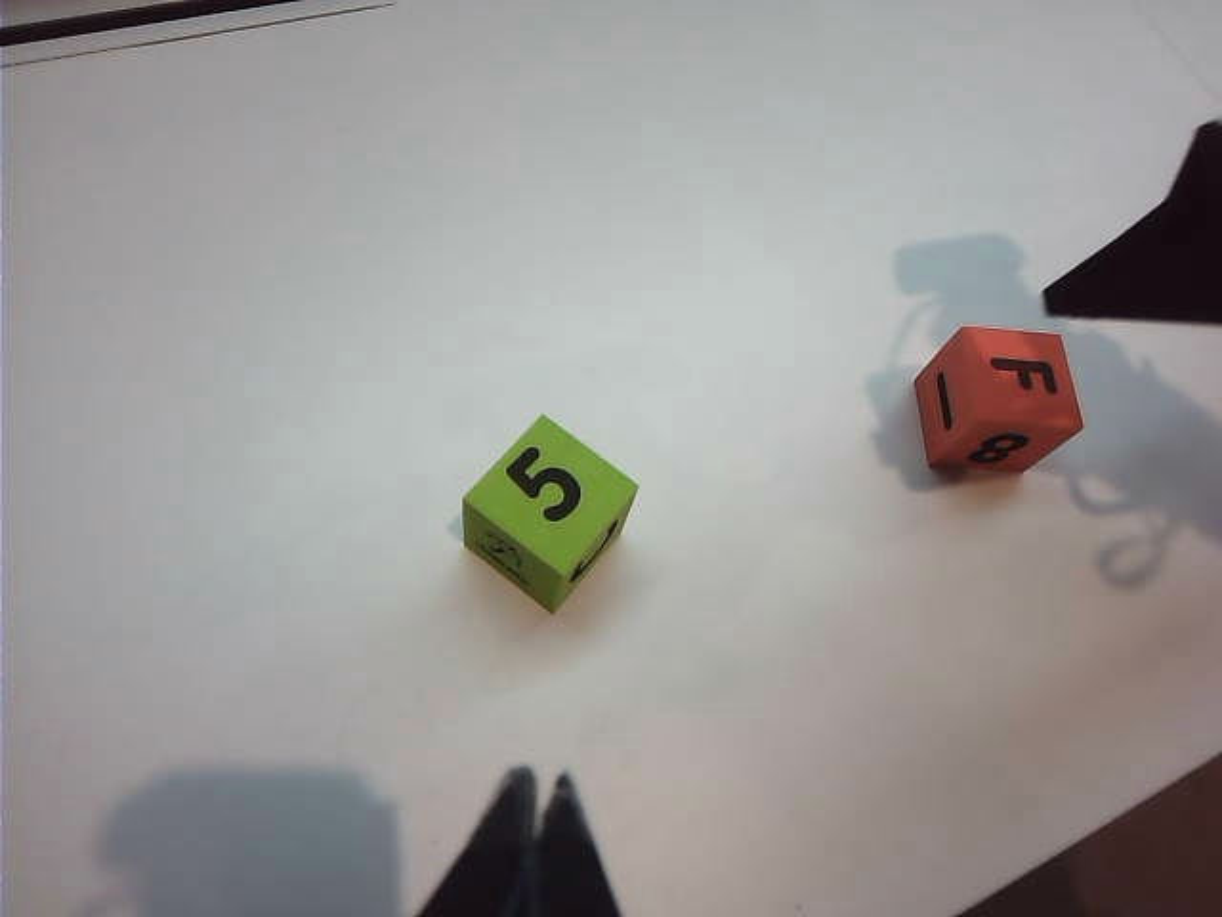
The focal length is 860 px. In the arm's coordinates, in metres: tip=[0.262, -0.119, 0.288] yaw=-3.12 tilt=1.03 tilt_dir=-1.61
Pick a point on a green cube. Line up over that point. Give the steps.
Green cube: pixel (550, 511)
Spot straight below the gripper: (514, 911)
Gap right in the image ≈ 0.002 m
Gap up in the image ≈ 0.136 m
Image right, in the arm's axes = (cos(yaw), sin(yaw)) = (cos(-3.12), sin(-3.12)) = (-1.000, -0.022)
Image up, in the arm's axes = (-sin(yaw), cos(yaw)) = (0.022, -1.000)
Move = gap right × image right + gap up × image up = 0.002 × (-1.000, -0.022) + 0.136 × (0.022, -1.000) = (0.001, -0.136) m
Goal = tip + move = (0.262, -0.119) + (0.001, -0.136) = (0.263, -0.255) m
Length of the move = √(0.001² + (-0.136)²) = 0.136 m
Lined up to begin with (within 0.02 m)? 0.136 ≥ 0.02, so no
